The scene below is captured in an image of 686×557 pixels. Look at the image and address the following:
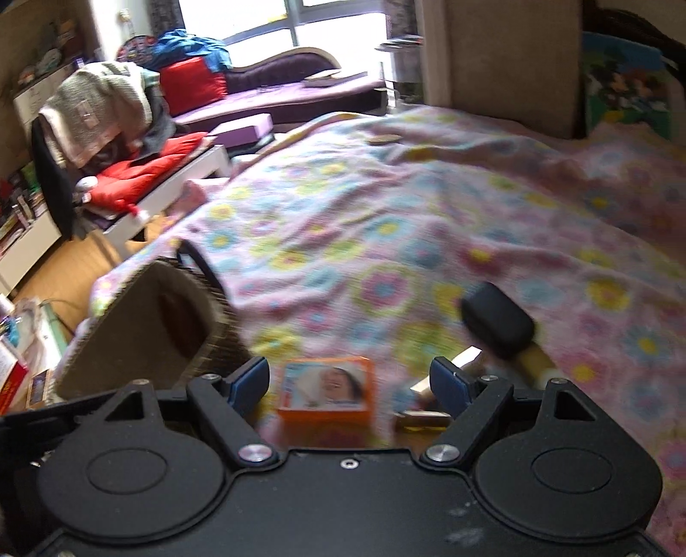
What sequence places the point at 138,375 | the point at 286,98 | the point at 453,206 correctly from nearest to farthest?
the point at 138,375, the point at 453,206, the point at 286,98

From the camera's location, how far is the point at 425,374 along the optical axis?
284 millimetres

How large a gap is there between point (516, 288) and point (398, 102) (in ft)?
2.817

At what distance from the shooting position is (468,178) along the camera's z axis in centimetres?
48.9

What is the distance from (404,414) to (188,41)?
89.32 inches

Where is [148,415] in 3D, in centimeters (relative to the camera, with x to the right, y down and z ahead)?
(-5.1, 3.3, 6.5)

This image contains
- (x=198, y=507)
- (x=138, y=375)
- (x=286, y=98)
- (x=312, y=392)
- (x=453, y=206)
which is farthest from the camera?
(x=286, y=98)

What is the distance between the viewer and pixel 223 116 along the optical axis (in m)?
1.284

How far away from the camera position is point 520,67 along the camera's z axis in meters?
0.557

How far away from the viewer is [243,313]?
1.207ft

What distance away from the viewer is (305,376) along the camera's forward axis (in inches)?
10.91

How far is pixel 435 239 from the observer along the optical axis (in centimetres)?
37.9

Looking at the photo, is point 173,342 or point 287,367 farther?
point 173,342

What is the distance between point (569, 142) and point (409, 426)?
2.311ft

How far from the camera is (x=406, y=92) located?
1.016m

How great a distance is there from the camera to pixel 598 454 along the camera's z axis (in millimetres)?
45

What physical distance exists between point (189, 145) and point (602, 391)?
101.4 cm

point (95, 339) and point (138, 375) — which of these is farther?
point (138, 375)

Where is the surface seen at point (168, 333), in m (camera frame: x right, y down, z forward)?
(-0.216, 0.057, 0.332)

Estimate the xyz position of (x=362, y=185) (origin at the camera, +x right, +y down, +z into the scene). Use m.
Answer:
(0.019, -0.163, 0.512)

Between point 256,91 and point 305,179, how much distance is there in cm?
127.6

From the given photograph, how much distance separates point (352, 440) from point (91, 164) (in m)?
1.142

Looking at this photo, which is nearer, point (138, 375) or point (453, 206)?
point (138, 375)
